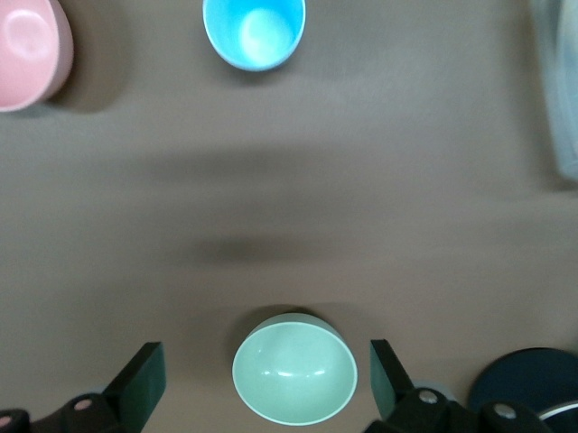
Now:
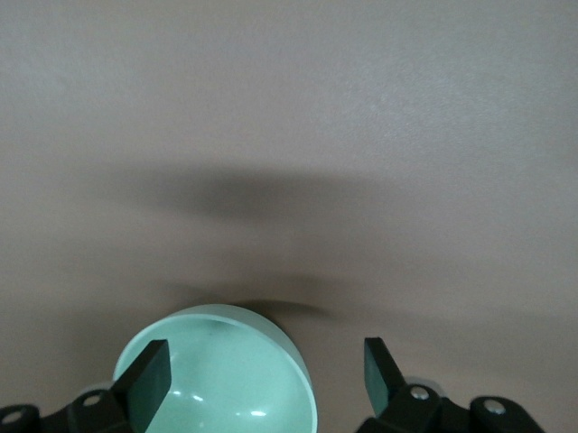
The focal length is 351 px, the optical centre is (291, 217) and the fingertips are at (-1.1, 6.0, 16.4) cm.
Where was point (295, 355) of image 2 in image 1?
[337, 333]
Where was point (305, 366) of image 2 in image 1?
[344, 338]
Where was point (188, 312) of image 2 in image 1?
[263, 324]
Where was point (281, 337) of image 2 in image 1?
[326, 324]
